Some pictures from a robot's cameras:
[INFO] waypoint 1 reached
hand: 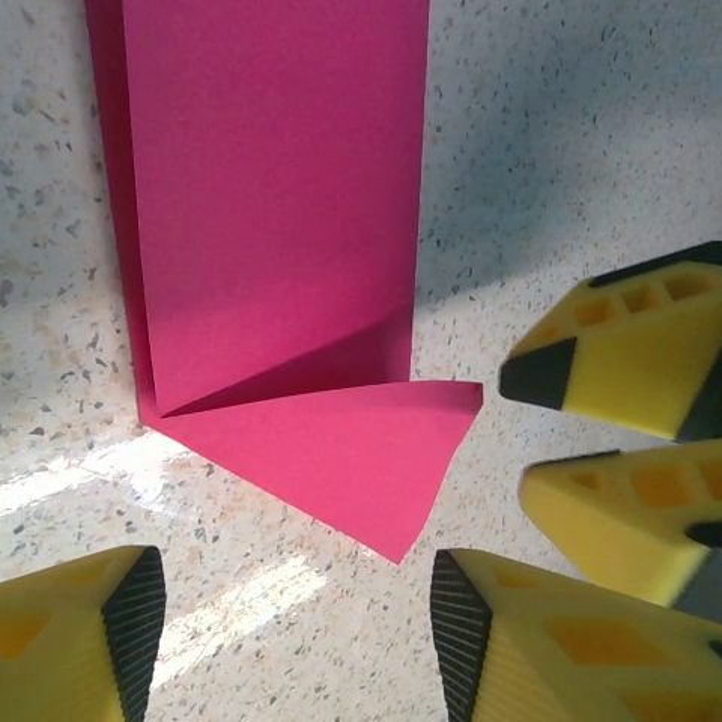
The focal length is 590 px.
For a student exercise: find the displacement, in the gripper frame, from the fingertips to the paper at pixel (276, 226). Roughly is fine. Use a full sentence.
In the end effector's own frame, reaching the paper at pixel (276, 226) takes a move of 6 mm to the left, 37 mm up and 76 mm forward.

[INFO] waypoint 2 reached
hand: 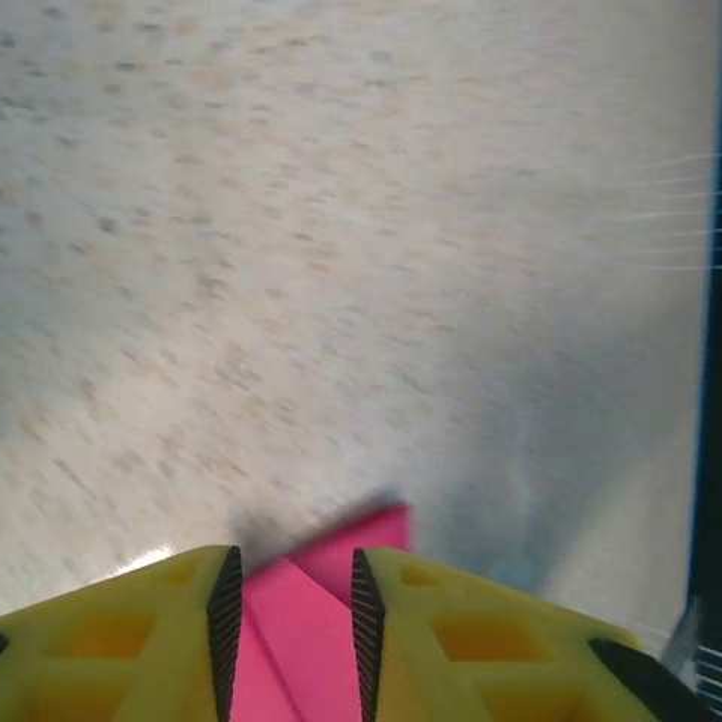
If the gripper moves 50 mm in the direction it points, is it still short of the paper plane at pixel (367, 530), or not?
Yes

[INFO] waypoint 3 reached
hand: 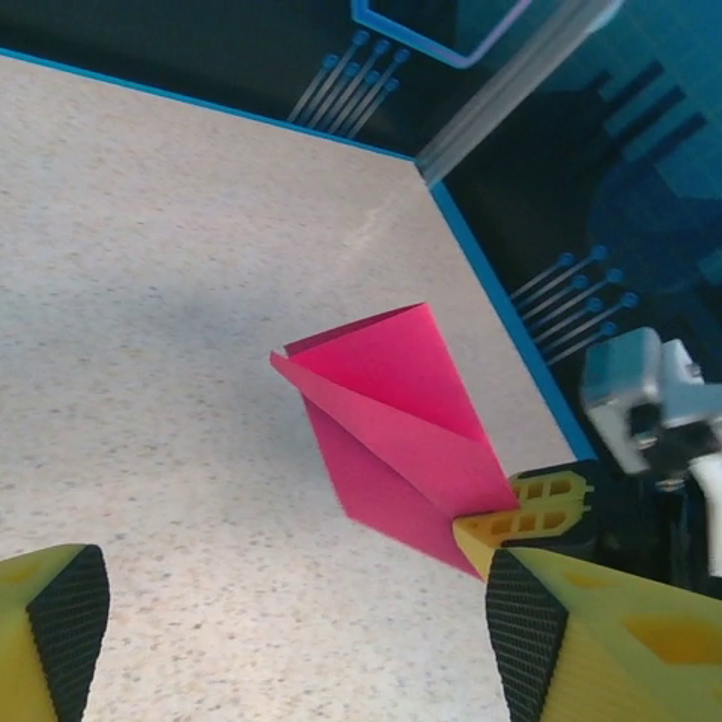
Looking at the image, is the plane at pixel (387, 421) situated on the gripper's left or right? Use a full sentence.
The side of the gripper that the plane at pixel (387, 421) is on is the right.

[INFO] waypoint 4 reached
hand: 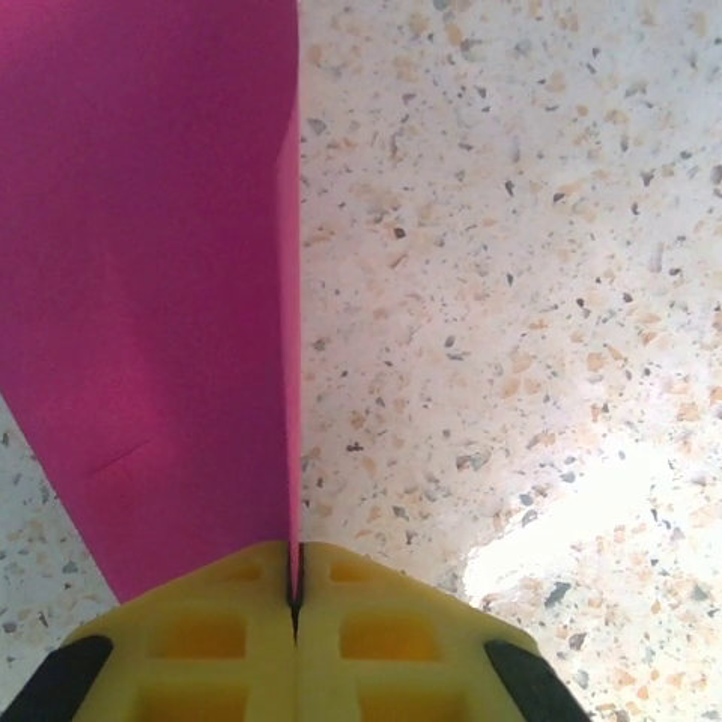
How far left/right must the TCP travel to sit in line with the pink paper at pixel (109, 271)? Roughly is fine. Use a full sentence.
The side offset from the fingertips to the pink paper at pixel (109, 271) works out to 36 mm to the left.

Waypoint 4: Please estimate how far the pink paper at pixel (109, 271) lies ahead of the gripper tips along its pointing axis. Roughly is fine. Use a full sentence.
The forward distance from the fingertips along the approach axis to the pink paper at pixel (109, 271) is 38 mm.

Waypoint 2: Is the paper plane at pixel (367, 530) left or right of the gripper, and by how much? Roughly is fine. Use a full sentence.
The lateral offset of the paper plane at pixel (367, 530) from the gripper fingertips is 23 mm to the right.

